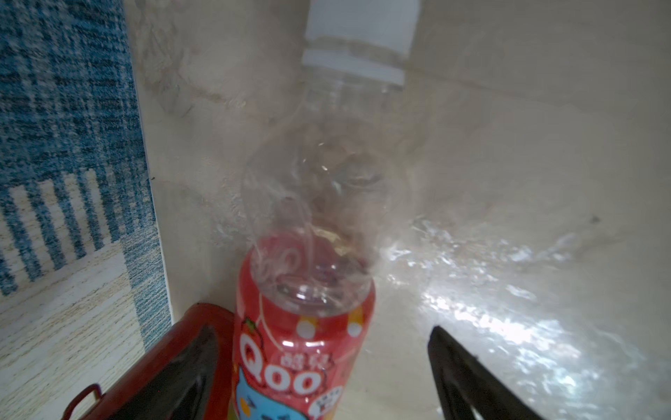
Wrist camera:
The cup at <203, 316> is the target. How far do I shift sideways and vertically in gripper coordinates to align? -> left by 9.4 centimetres, down by 6.7 centimetres
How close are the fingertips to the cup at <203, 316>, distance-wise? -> 13.1 centimetres
